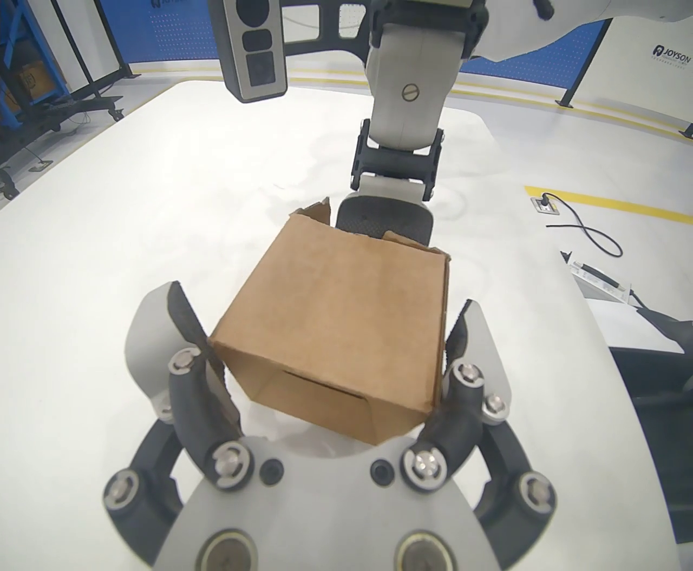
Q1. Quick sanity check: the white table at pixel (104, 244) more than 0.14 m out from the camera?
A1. Yes.

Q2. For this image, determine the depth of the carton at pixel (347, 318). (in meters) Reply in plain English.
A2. The carton at pixel (347, 318) appears at a camera distance of 0.094 m.

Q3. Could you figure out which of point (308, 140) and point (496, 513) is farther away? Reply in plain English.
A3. Comparing point (308, 140) with point (496, 513), the object at greater depth is point (308, 140).

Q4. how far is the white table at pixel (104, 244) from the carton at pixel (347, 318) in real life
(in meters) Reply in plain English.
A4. The white table at pixel (104, 244) lies at a distance from the carton at pixel (347, 318) of about 0.255 m.

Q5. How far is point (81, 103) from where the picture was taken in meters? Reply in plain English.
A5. The range from the camera to point (81, 103) is 1.662 m.

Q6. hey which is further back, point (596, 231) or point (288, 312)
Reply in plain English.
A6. In terms of distance to the camera, between point (596, 231) and point (288, 312) the larger belongs to point (596, 231).

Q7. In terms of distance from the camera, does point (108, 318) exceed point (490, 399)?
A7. Yes.

